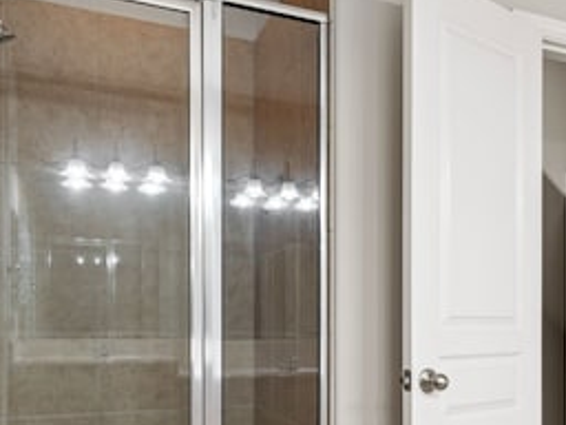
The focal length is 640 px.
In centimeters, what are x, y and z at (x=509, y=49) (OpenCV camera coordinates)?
(76, -53, 215)

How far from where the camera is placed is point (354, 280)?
79.3 inches

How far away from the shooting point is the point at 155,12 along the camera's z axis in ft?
7.01

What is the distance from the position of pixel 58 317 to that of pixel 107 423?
1.22 feet

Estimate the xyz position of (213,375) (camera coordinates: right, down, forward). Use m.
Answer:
(-0.21, 0.52, 2.01)

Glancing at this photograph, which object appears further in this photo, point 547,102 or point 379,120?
point 547,102

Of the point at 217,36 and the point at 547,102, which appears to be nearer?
the point at 217,36

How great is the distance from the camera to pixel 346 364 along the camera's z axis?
6.42ft

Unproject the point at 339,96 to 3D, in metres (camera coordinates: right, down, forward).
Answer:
(0.19, -0.36, 2.10)

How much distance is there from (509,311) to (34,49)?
1671 mm

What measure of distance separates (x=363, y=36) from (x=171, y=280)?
994mm

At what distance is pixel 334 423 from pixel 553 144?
3.50 m

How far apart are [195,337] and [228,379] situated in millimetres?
174

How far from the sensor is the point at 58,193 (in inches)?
82.2

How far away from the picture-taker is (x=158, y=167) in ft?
6.98

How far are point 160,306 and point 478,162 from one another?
1.10 metres

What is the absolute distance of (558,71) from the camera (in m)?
4.75

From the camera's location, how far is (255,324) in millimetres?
2102

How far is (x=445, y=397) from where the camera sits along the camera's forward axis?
178cm

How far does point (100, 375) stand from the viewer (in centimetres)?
207
